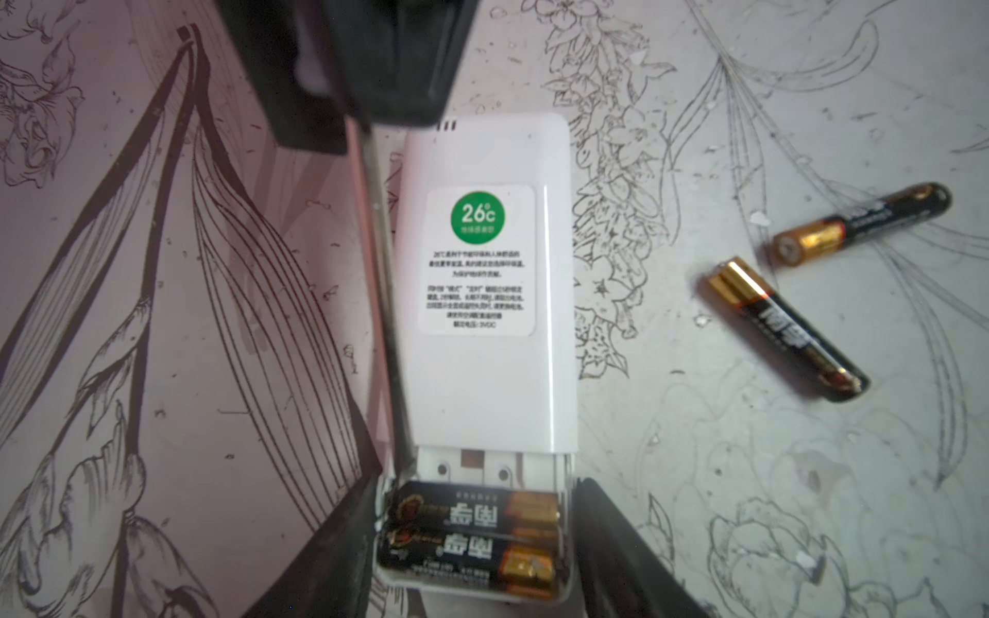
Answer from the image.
Determine, in the wrist camera frame, whether the TCP must shift up or down to point straight at the remote control at (482, 385).
(a) up
(b) down
a
